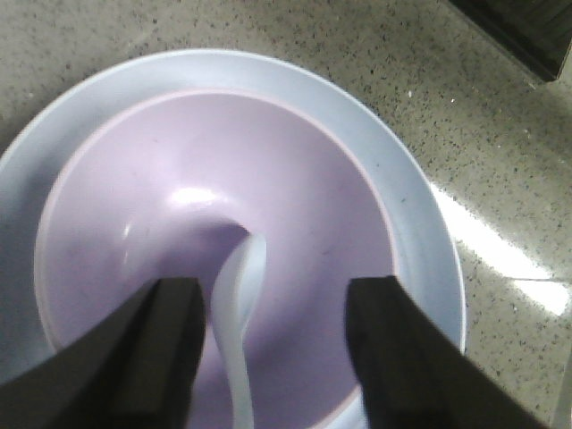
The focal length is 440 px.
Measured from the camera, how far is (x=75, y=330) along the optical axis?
0.150 m

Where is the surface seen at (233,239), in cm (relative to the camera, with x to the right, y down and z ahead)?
(-2.1, 2.1, 21.7)

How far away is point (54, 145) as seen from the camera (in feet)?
0.613

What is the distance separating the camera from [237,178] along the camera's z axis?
0.710 feet

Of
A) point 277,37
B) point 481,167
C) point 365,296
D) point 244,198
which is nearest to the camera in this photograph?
point 365,296

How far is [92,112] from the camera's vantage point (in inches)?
7.71

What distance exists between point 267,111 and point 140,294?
115 mm

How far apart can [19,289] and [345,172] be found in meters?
0.140

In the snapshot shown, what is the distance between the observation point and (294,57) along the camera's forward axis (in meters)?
0.281

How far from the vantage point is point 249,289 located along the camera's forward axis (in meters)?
0.183

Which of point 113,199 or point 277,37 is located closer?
point 113,199

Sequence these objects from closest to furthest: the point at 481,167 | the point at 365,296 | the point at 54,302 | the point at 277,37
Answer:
1. the point at 365,296
2. the point at 54,302
3. the point at 277,37
4. the point at 481,167

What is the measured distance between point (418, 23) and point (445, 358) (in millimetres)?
298

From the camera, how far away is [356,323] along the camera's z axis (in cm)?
9.3

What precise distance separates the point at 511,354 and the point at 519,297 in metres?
0.036

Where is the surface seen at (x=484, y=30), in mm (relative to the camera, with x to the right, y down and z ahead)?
(155, -124, 332)

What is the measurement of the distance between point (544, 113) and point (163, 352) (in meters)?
0.348

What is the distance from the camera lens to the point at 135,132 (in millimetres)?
173

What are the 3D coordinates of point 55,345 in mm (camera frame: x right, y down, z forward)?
(-66, 44, 133)

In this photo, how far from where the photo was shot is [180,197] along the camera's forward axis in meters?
0.213

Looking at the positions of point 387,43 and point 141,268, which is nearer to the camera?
point 141,268

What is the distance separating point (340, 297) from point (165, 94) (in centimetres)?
10.9

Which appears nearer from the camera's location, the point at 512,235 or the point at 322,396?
the point at 322,396
